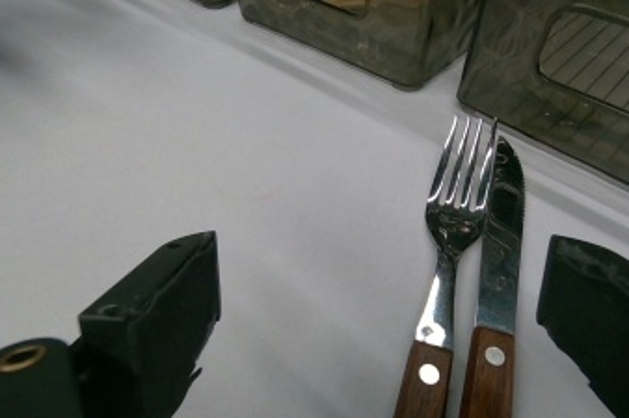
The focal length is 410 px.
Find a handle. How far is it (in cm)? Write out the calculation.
Pixel: (419, 415)
Opposite edges: (401, 392), (446, 403)
Apparent size = sqrt((446 - 401)**2 + (403 - 392)**2) = 46 px
True size ~ 1.3 cm
Distance from the camera = focal length * true size / apparent size = 410 * 1.3 / 46 = 11.6 cm
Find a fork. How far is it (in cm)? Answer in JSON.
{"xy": [455, 212], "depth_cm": 16.7}
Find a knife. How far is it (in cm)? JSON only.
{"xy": [484, 409], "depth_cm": 11.4}
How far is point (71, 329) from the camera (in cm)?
14.0
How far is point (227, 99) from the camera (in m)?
0.22
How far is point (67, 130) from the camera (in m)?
0.21
